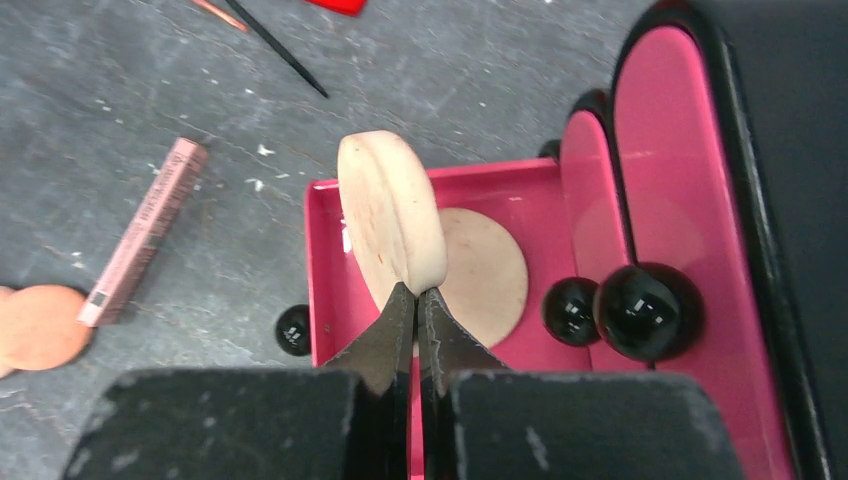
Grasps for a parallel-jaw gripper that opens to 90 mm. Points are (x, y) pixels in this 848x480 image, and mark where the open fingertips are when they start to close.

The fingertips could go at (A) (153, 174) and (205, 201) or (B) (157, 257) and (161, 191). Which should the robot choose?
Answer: A

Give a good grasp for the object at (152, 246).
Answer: [[131, 214], [184, 240]]

